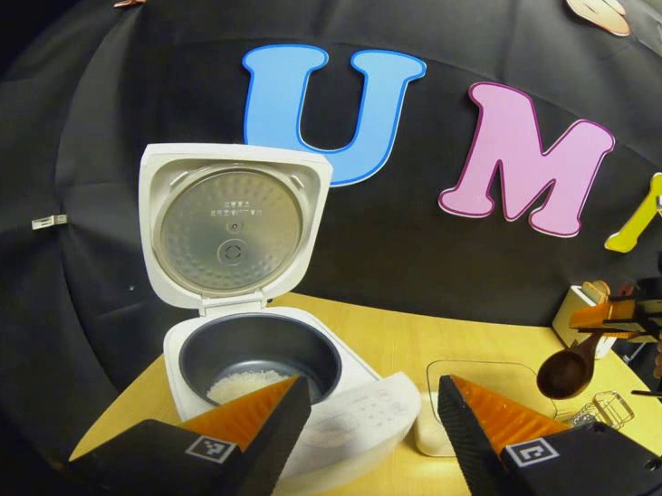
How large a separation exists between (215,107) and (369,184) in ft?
1.23

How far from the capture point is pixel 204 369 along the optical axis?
0.35 meters

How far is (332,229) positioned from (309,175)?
0.827 feet

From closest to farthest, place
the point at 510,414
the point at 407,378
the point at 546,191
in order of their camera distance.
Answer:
the point at 510,414
the point at 407,378
the point at 546,191

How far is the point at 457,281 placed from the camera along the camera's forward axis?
2.070ft

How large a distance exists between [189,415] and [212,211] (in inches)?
10.34

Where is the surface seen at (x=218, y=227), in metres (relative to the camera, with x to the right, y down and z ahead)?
(-0.145, -0.030, 0.352)

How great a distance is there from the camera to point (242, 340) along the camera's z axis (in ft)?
1.35

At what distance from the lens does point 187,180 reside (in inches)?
11.59

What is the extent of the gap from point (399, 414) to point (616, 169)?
0.70 metres

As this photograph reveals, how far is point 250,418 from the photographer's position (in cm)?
9.7

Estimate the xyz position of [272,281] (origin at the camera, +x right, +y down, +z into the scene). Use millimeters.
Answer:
(-93, 57, 443)

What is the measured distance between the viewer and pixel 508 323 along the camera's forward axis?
0.68m

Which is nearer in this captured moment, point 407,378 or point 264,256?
point 407,378

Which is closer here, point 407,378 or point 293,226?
point 407,378

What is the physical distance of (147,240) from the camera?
0.979ft

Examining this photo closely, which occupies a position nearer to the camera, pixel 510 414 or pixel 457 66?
pixel 510 414

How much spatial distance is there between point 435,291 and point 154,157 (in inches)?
25.20

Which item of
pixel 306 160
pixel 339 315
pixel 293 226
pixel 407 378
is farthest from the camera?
pixel 339 315

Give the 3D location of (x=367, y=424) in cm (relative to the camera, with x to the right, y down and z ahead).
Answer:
(2.5, 17.4, 20.9)

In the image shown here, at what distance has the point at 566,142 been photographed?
1.307ft

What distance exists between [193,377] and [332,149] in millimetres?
475

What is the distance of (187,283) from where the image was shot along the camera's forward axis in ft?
1.19
